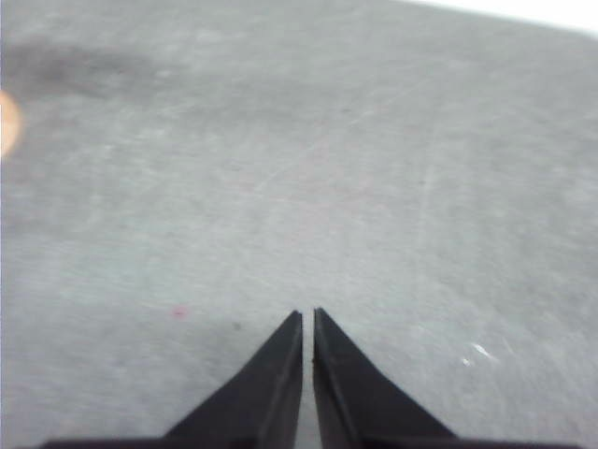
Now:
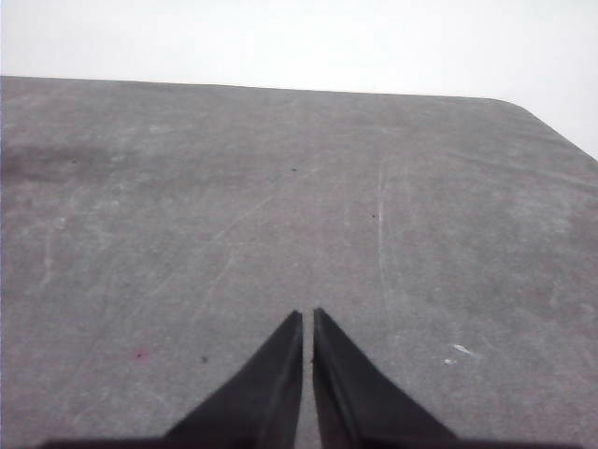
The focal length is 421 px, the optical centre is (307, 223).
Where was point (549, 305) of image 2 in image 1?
[580, 314]
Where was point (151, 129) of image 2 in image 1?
[199, 36]
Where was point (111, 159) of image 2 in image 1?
[158, 74]
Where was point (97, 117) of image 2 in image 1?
[143, 13]
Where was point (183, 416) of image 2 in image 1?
[215, 381]
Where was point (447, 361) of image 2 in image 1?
[464, 361]
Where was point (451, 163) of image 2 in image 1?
[518, 120]
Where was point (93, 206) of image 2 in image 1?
[138, 134]
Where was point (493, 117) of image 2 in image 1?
[579, 60]
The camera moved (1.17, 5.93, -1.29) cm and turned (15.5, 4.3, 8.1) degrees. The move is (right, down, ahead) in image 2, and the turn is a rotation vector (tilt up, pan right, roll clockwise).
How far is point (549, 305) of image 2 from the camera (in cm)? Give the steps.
In image 1: (580, 314)
Lens distortion: small
With the camera's turn undone = (580, 314) rotated by (-15.5, -4.3, -8.1) degrees = (577, 395)
Disparity in y = 395 - 305 = 90 px
Pixels from centre = 395 - 223 = 172 px
Depth = (focal length * move down - pixels from centre * move ahead) / disparity = (421 * 5.93 - 172 * (-1.29)) / 90 = (2496.53 - (-221.88)) / 90 = 2718.41 / 90 = 30.2 cm
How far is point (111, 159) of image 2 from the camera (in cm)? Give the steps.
In image 1: (158, 74)
Lens distortion: small
With the camera's turn undone = (158, 74) rotated by (-15.5, -4.3, -8.1) degrees = (118, 215)
Disparity in y = 215 - 159 = 56 px
Pixels from centre = 215 - 223 = -8 px
Depth = (focal length * move down - pixels from centre * move ahead) / disparity = (421 * 5.93 - (-8) * (-1.29)) / 56 = (2496.53 - 10.32) / 56 = 2486.21 / 56 = 44.4 cm
